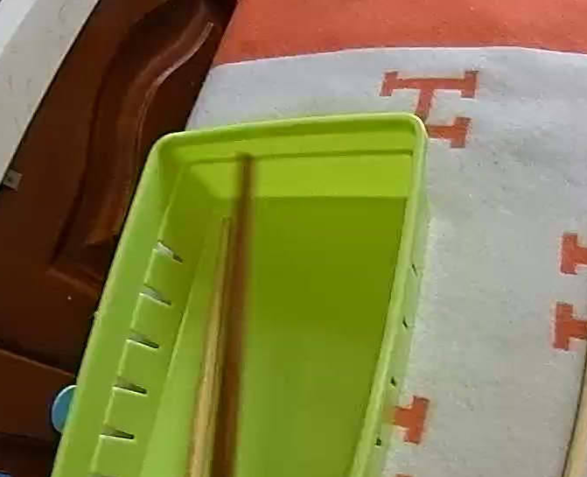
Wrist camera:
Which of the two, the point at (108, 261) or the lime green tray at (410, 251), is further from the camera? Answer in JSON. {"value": "point at (108, 261)"}
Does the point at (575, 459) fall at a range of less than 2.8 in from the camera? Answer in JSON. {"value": false}
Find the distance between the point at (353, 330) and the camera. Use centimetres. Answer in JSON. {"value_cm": 20}
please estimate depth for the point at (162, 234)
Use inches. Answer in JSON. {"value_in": 9}
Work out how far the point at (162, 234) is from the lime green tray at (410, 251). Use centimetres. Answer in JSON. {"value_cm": 11}
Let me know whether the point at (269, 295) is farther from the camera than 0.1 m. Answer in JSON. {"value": true}
